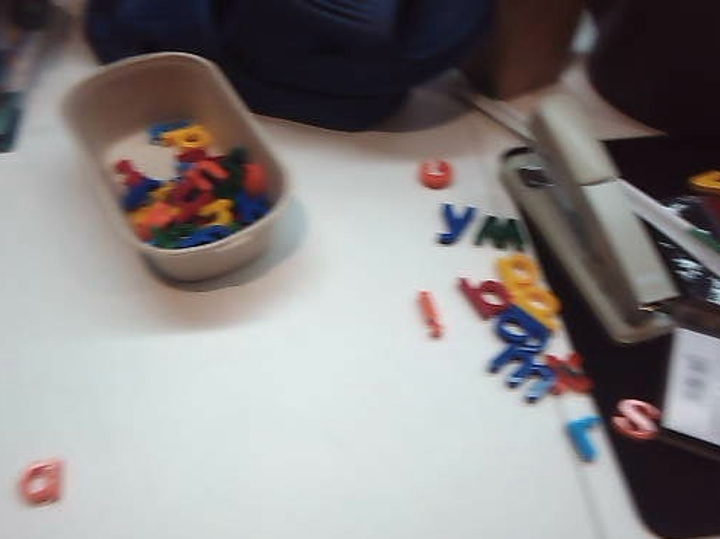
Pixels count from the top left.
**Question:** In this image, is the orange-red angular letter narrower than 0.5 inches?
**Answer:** No.

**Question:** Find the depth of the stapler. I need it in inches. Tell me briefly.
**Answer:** The stapler is at a depth of 15.6 inches.

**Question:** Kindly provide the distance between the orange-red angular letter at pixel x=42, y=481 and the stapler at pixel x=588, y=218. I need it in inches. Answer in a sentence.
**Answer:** The Euclidean distance from the orange-red angular letter to the stapler measures 13.6 inches.

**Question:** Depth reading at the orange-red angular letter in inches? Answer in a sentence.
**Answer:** The camera sees the orange-red angular letter at a depth of 14.0 inches.

